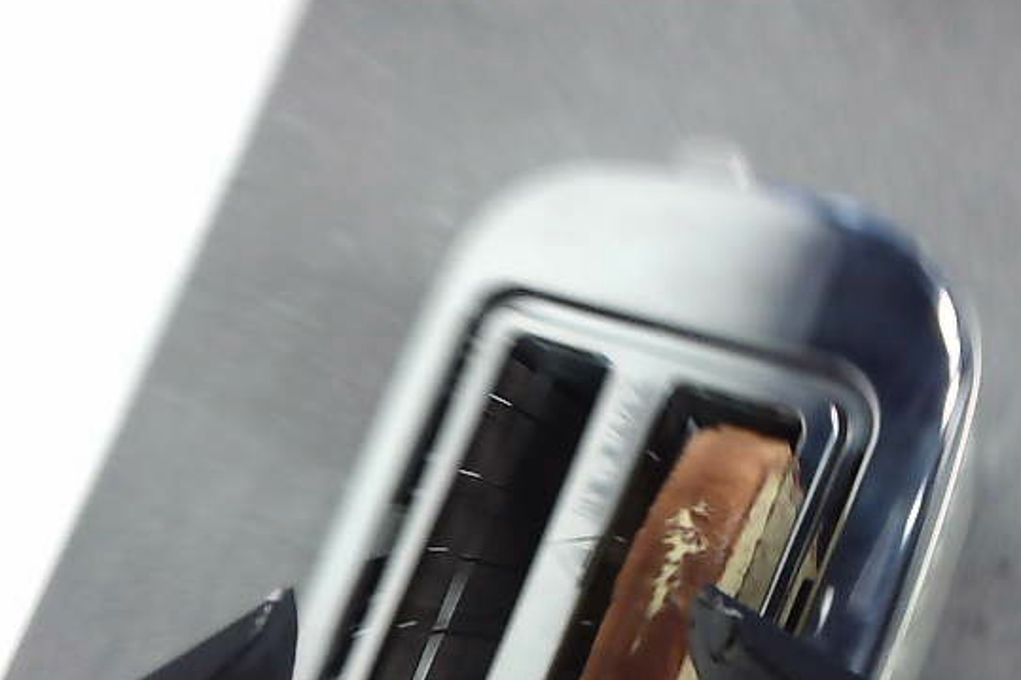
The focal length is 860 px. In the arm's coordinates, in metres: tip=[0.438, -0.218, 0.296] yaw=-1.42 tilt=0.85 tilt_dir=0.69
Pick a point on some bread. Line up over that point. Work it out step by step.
Bread: pixel (663, 635)
Going straight down, the gripper lands at: (621, 648)
Offset right in the picture: about 0.008 m
Offset up in the picture: about 0.002 m
Picture right, in the arm's axes = (cos(yaw), sin(yaw)) = (cos(-1.42), sin(-1.42)) = (0.150, -0.989)
Picture up, in the arm's axes = (-sin(yaw), cos(yaw)) = (0.989, 0.150)
Move = offset right * picture right + offset up * picture up = 0.008 * (0.150, -0.989) + 0.002 * (0.989, 0.150) = (0.003, -0.008) m
Goal = tip + move = (0.438, -0.218) + (0.003, -0.008) = (0.441, -0.226) m
Length of the move = sqrt(0.003^2 + (-0.008)^2) = 0.009 m
Lined up to begin with (within 0.02 m)? 0.009 < 0.02, so yes
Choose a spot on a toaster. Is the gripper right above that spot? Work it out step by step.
Toaster: pixel (673, 237)
Going straight down, the gripper lands at: (621, 648)
Offset right in the picture: about 0.005 m
Offset up in the picture: about 0.117 m
Picture right, in the arm's axes = (cos(yaw), sin(yaw)) = (cos(-1.42), sin(-1.42)) = (0.150, -0.989)
Picture up, in the arm's axes = (-sin(yaw), cos(yaw)) = (0.989, 0.150)
Move = offset right * picture right + offset up * picture up = 0.005 * (0.150, -0.989) + 0.117 * (0.989, 0.150) = (0.116, 0.013) m
Goal = tip + move = (0.438, -0.218) + (0.116, 0.013) = (0.554, -0.205) m
Length of the move = sqrt(0.116^2 + 0.013^2) = 0.117 m
Lined up (within 0.02 m)? 0.117 >= 0.02, so no
